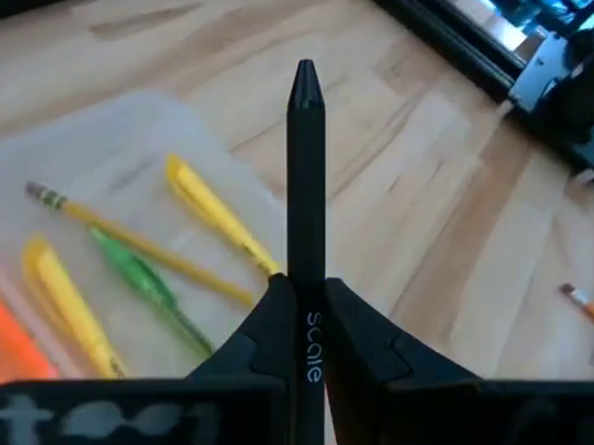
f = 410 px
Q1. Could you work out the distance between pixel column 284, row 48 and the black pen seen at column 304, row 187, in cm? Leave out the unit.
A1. 30.6

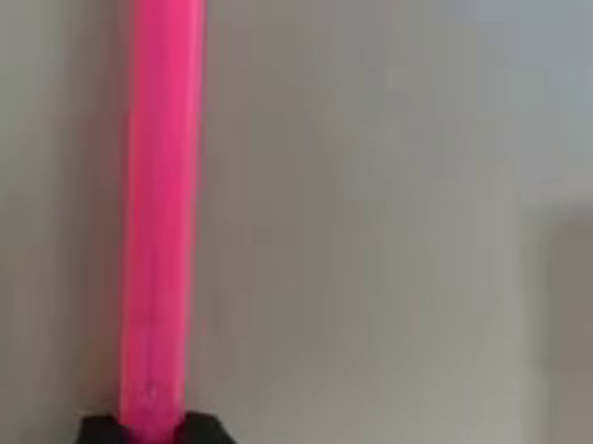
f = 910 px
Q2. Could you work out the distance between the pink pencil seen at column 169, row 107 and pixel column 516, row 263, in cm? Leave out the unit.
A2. 5.0

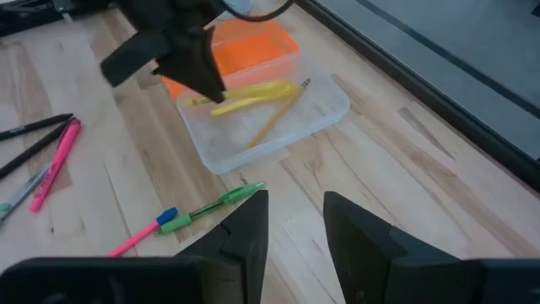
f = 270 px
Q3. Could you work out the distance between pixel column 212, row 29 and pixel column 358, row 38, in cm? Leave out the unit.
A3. 29.6

